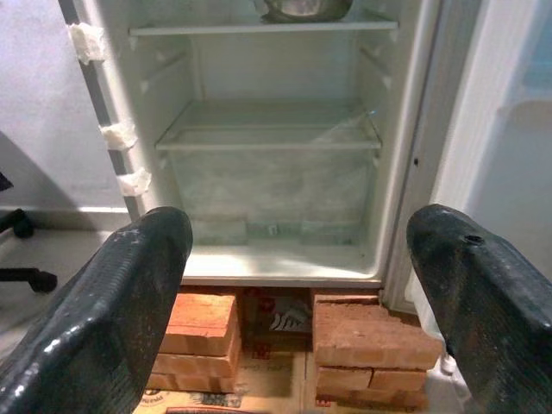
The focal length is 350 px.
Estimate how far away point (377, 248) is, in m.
0.60
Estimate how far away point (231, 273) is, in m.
0.66
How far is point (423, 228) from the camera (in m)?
0.09
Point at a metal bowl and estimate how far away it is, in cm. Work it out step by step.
Location: (332, 15)
Opposite edges: (259, 11), (348, 11)
Apparent span = 348 − 259 = 89 px
Physical span ≈ 12.5 cm
Depth = focal length × physical span ÷ apparent span = 350 × 12.5 ÷ 89 = 49.2 cm
